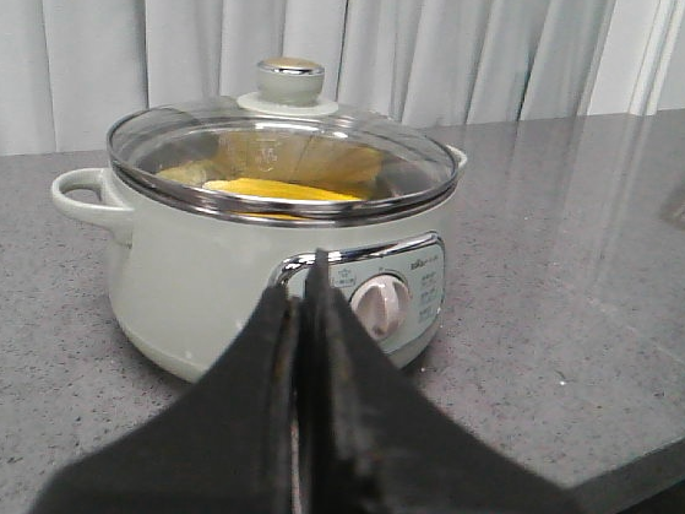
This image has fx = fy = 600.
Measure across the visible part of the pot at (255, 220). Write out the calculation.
Real span ≈ 20.9 cm
Opposite edges: (107, 228), (451, 203)
Apparent span = √((451 − 107)² + (228 − 203)²) = 345 px
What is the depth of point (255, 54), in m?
0.847
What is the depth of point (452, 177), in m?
0.382
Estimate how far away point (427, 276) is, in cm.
35.7
